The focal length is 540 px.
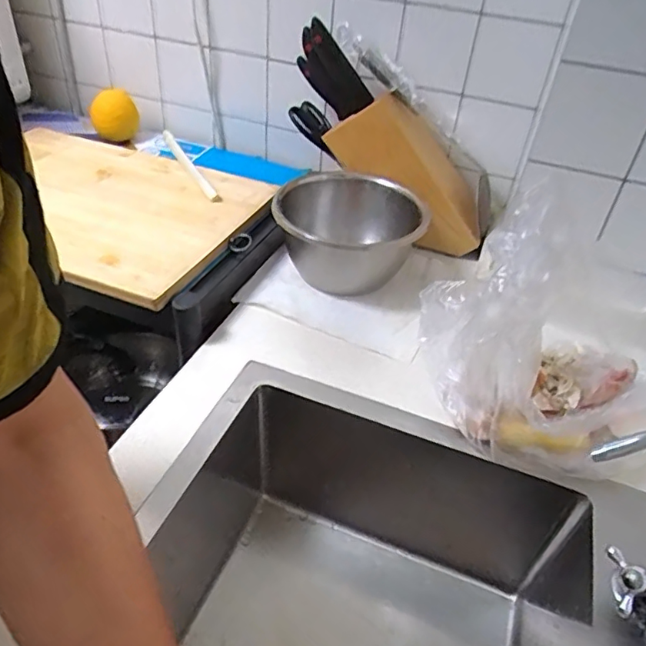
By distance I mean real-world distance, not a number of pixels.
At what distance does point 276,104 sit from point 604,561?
73.8cm

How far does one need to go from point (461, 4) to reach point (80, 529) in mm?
714

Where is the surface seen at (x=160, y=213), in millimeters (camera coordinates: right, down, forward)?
(-207, -140, 690)

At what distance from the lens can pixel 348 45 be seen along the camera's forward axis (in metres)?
0.691

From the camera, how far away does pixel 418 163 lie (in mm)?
708

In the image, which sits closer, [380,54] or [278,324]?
[278,324]

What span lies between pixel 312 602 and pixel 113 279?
0.409 metres

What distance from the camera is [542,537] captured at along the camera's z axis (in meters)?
0.561

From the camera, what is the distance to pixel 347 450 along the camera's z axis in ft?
1.969

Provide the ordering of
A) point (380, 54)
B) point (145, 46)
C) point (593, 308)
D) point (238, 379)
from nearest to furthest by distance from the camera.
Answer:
point (238, 379) < point (593, 308) < point (380, 54) < point (145, 46)

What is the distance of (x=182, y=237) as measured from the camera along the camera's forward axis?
645 mm

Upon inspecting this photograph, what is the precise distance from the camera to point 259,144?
89.0cm

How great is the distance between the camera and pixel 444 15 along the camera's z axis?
2.327 ft

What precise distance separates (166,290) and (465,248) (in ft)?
1.377

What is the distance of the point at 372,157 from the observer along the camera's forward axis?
0.754 metres

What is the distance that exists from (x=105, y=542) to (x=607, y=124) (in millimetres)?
545

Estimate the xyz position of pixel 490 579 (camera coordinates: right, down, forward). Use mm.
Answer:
(187, 286, 604)

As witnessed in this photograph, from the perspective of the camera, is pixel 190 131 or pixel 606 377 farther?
pixel 190 131

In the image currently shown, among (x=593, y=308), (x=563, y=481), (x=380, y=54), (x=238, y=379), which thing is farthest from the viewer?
(x=380, y=54)

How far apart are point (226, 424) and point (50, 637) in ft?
0.849

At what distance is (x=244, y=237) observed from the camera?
2.214 feet

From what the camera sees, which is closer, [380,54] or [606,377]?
[606,377]

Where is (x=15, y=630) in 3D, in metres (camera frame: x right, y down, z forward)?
(-0.166, 0.166, 0.292)
